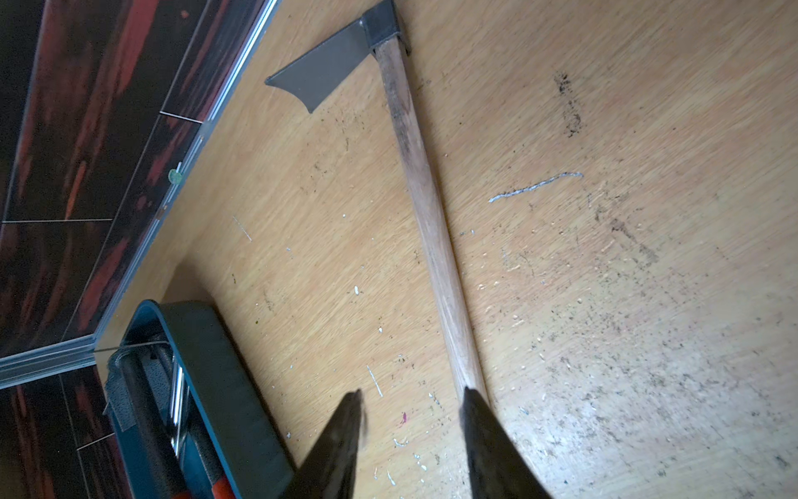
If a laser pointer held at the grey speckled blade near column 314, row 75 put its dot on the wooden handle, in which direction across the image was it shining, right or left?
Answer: right
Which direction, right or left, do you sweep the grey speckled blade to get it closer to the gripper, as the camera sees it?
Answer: right
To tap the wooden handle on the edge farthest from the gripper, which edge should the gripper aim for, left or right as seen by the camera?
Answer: right
